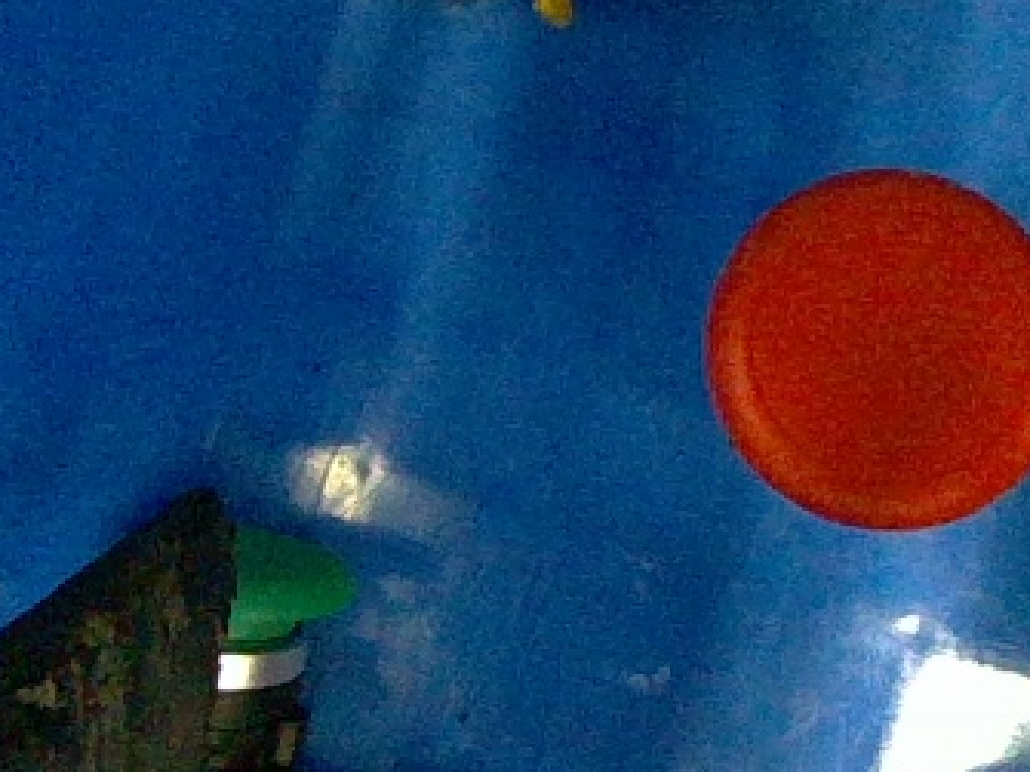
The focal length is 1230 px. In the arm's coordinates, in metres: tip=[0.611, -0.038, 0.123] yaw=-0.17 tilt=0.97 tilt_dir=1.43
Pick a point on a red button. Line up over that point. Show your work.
Red button: pixel (893, 346)
Where the gripper would land: (680, 683)
Error right in the image ~ 0.019 m
Error up in the image ~ 0.021 m
Image right, in the arm's axes = (cos(yaw), sin(yaw)) = (cos(-0.17), sin(-0.17)) = (0.986, -0.169)
Image up, in the arm's axes = (-sin(yaw), cos(yaw)) = (0.169, 0.986)
Move = error right * image right + error up * image up = 0.019 * (0.986, -0.169) + 0.021 * (0.169, 0.986) = (0.022, 0.017) m
Goal = tip + move = (0.611, -0.038) + (0.022, 0.017) = (0.633, -0.021) m
Distance to move = sqrt(0.022**2 + 0.017**2) = 0.028 m
Already lined up (within 0.02 m)? 0.028 >= 0.02, so no
